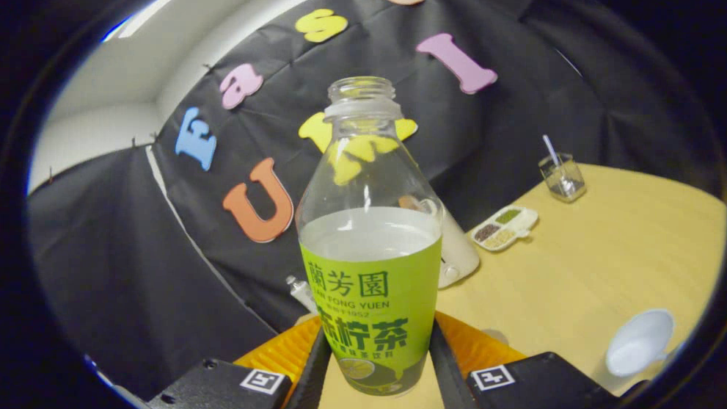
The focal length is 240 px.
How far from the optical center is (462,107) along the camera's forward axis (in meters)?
0.63

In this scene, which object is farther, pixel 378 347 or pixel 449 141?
pixel 449 141

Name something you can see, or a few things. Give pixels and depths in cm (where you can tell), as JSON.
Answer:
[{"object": "white cup", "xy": [640, 341]}, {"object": "wooden table", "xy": [586, 280]}, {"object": "clear bottle", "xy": [370, 273]}, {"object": "glass", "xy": [562, 178]}, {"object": "small bottle", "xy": [300, 291], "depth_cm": 59.2}, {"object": "white divided dish", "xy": [505, 227], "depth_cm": 49.6}]

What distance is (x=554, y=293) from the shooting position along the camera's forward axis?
25.2cm

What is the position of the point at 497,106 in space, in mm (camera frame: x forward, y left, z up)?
(603, -415, 368)

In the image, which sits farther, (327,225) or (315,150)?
(315,150)

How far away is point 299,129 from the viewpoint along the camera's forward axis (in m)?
0.79

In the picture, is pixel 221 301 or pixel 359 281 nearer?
pixel 359 281

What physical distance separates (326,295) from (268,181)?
0.84 m

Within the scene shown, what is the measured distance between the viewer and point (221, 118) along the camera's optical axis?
827 millimetres

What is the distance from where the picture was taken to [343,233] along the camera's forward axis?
0.272 ft

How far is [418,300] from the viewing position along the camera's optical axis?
86 millimetres

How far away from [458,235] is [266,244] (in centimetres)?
73.3

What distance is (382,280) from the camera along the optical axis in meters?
0.08

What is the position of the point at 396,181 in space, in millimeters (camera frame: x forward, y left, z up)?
(89, -12, 10)

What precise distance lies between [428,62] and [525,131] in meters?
0.41

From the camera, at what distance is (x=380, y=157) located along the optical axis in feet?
0.30

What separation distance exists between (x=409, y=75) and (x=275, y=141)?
54.0 cm
